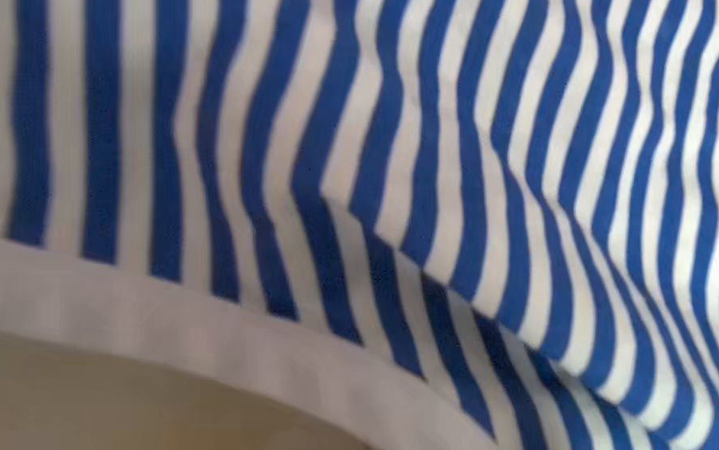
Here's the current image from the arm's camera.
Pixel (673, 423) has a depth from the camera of eleven centimetres.
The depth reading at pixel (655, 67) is twelve centimetres.
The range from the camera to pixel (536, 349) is eleven centimetres.
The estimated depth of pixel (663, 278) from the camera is twelve centimetres.
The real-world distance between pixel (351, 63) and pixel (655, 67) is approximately seven centimetres.
